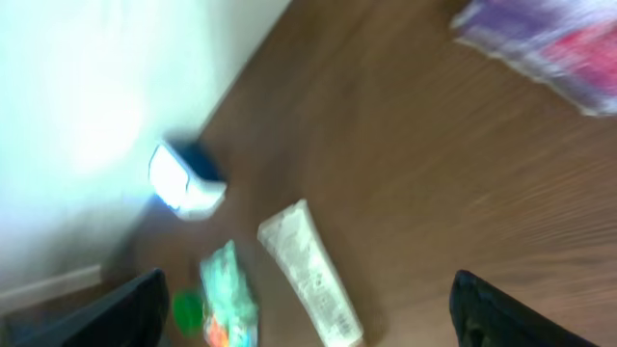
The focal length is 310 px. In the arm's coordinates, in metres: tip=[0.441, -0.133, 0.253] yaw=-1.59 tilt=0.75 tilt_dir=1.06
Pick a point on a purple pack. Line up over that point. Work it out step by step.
Purple pack: at (551, 37)
Going straight down, the gripper lands at: (482, 187)
Gap right in the picture ≈ 0.045 m
Gap up in the picture ≈ 0.122 m
Picture right, in the arm's axes = (cos(yaw), sin(yaw)) = (cos(-1.59), sin(-1.59)) = (-0.019, -1.000)
Picture up, in the arm's axes = (-sin(yaw), cos(yaw)) = (1.000, -0.019)
Move = gap right * picture right + gap up * picture up = 0.045 * (-0.019, -1.000) + 0.122 * (1.000, -0.019) = (0.121, -0.047) m
Target = tip + move = (0.441, -0.133) + (0.121, -0.047) = (0.562, -0.180) m
Distance to move = sqrt(0.121^2 + (-0.047)^2) = 0.130 m
Lined up before the move (within 0.02 m)? 0.130 >= 0.02, so no
